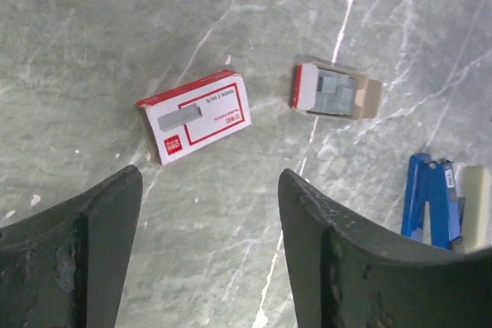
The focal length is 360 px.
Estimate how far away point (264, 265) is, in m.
0.294
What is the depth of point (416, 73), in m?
0.374
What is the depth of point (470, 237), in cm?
40.3
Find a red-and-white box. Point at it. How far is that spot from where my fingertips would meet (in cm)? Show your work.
Where the fingertips would meet: pixel (208, 173), depth ≈ 14.9 cm
Red-and-white box: pixel (191, 115), depth ≈ 21.7 cm
Ahead = object depth − fingertip depth = 21.7 − 14.9 = 6.8 cm
Right of the fingertips ≈ -1.3 cm
Down from the fingertips ≈ -2.8 cm
Distance = √(ahead² + right² + down²) = √(6.8² + (-1.3)² + (-2.8)²) = 7.5 cm
